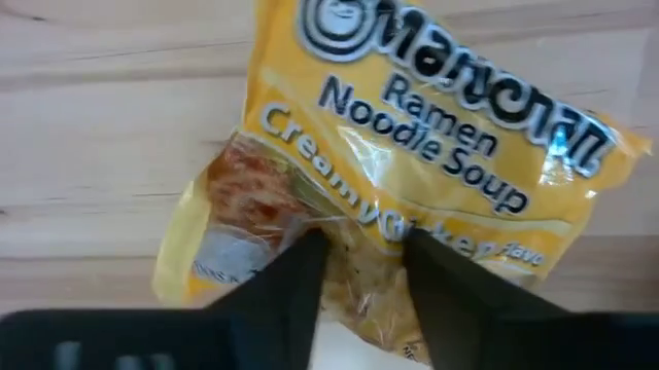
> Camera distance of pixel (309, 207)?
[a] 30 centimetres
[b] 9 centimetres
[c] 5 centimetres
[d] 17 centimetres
b
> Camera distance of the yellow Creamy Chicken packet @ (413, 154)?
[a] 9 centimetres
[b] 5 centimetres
a
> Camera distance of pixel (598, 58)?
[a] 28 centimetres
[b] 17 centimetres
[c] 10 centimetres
c
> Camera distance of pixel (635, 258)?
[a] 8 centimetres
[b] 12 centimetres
b
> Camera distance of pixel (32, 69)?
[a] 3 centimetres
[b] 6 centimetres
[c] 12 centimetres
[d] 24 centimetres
c
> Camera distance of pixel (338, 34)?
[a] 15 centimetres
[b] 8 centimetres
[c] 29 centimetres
b
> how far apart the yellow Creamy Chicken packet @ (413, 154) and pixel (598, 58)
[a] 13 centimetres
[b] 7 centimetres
b
